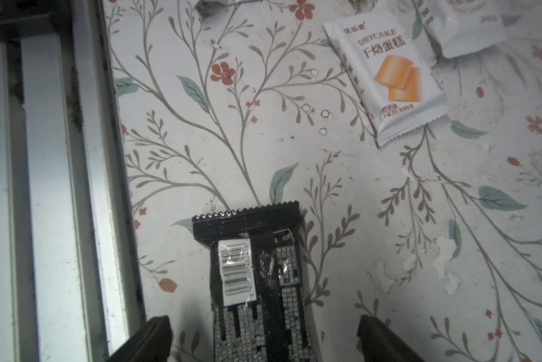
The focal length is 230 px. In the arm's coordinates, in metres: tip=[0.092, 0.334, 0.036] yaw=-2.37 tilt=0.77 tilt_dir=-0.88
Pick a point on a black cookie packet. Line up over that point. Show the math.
Black cookie packet: at (258, 302)
Spot straight below the gripper: (263, 326)
Gap right in the image ≈ -0.002 m
Gap up in the image ≈ 0.011 m
Image right, in the arm's axes = (cos(yaw), sin(yaw)) = (cos(-2.37), sin(-2.37)) = (-0.717, -0.697)
Image up, in the arm's axes = (-sin(yaw), cos(yaw)) = (0.697, -0.717)
Move = gap right × image right + gap up × image up = -0.002 × (-0.717, -0.697) + 0.011 × (0.697, -0.717) = (0.009, -0.006) m
Target = tip + move = (0.092, 0.334) + (0.009, -0.006) = (0.101, 0.328) m
Length of the move = √(0.009² + (-0.006)²) = 0.011 m
Already lined up (within 0.02 m)? 0.011 < 0.02, so yes
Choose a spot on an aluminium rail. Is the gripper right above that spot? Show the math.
Aluminium rail: at (45, 177)
Spot straight below the gripper: (263, 326)
Gap right in the image ≈ -0.118 m
Gap up in the image ≈ 0.068 m
Image right, in the arm's axes = (cos(yaw), sin(yaw)) = (cos(-2.37), sin(-2.37)) = (-0.717, -0.697)
Image up, in the arm's axes = (-sin(yaw), cos(yaw)) = (0.697, -0.717)
Move = gap right × image right + gap up × image up = -0.118 × (-0.717, -0.697) + 0.068 × (0.697, -0.717) = (0.132, 0.033) m
Target = tip + move = (0.092, 0.334) + (0.132, 0.033) = (0.224, 0.367) m
Length of the move = √(0.132² + 0.033²) = 0.136 m
Lined up (within 0.02 m)? 0.136 ≥ 0.02, so no
